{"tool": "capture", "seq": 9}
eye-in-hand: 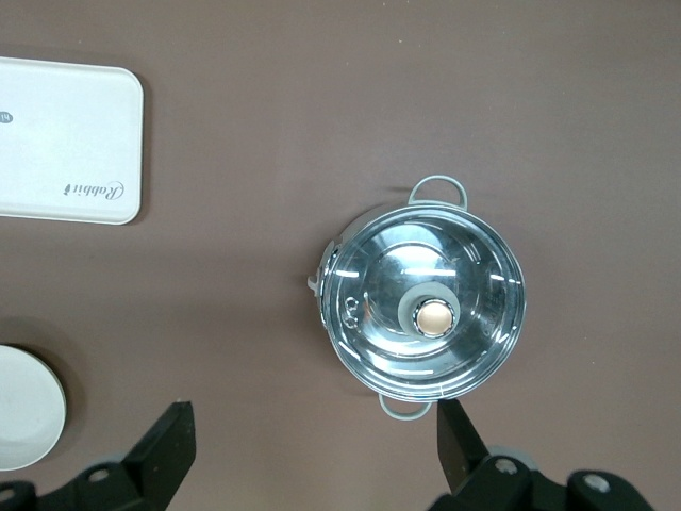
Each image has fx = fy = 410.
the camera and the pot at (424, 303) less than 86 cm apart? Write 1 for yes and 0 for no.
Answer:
1
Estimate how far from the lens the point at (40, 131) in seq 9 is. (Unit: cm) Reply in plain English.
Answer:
About 59.3 cm from the camera.
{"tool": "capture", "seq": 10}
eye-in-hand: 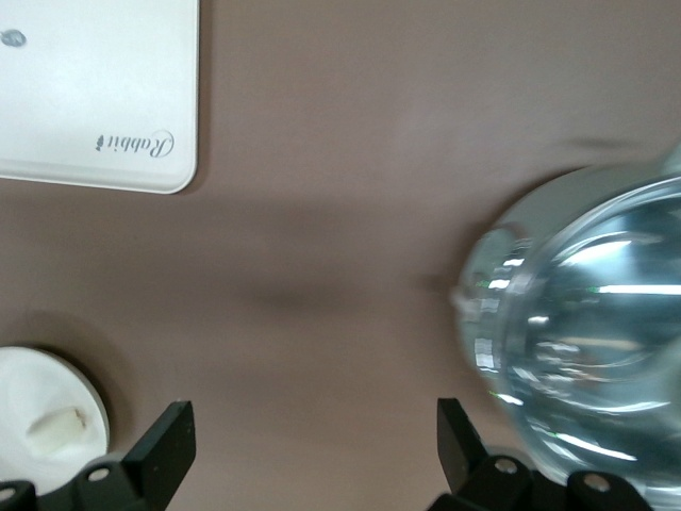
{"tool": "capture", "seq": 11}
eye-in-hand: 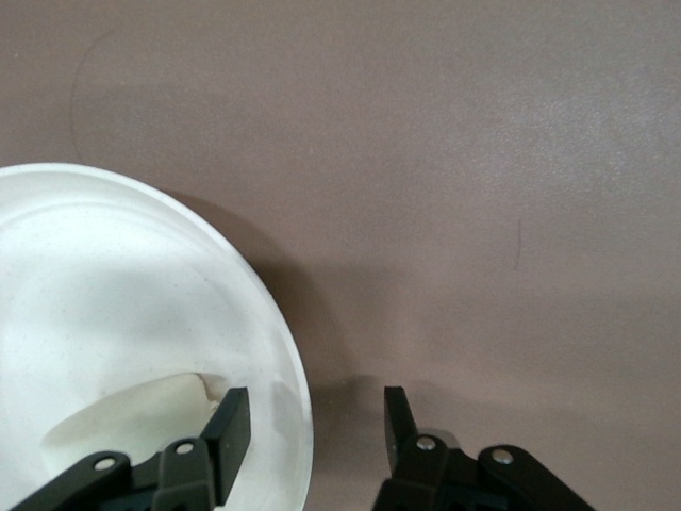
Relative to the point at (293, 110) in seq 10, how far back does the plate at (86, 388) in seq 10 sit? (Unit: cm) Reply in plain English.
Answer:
The plate at (86, 388) in seq 10 sits 7.3 cm further back.
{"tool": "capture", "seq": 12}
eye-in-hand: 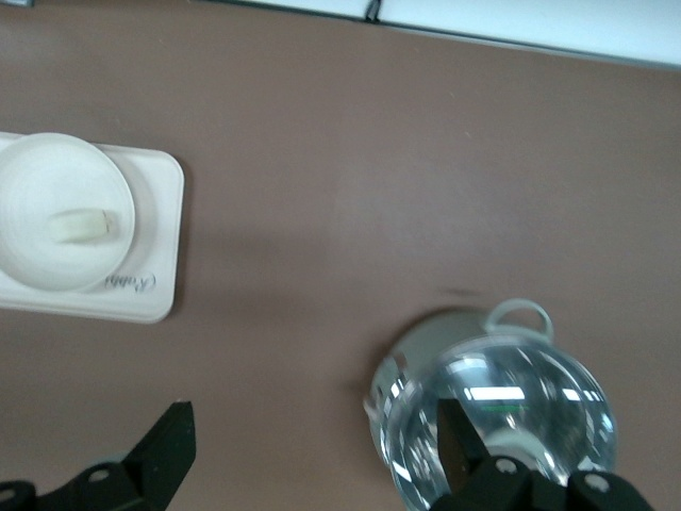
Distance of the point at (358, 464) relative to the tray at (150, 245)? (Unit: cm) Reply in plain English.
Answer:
My estimate is 41.4 cm.
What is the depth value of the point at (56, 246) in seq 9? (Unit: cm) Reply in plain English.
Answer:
Looks like 61.8 cm.
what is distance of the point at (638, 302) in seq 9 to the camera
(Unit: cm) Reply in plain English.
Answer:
Depth: 63.8 cm.
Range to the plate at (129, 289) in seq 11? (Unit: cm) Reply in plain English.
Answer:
It's 16.8 cm away.
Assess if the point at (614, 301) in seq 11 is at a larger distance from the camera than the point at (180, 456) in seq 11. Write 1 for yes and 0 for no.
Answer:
1
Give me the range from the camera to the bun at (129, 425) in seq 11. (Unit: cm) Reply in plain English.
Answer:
Estimated at 15.1 cm.
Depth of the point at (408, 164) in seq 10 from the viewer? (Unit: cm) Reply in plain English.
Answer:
39.2 cm or so.
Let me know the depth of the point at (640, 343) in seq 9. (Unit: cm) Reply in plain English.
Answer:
Roughly 64.6 cm.
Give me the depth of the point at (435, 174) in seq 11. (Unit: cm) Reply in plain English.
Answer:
Roughly 16.3 cm.
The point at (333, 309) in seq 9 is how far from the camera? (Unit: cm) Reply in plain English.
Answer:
50.7 cm or so.
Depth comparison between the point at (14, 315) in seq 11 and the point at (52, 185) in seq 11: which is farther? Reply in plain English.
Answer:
Probably the point at (14, 315) in seq 11.
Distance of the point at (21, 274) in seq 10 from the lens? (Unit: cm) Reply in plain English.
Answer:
About 47.5 cm.
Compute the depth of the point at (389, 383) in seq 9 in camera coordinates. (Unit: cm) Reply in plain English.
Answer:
It's about 51.8 cm away.
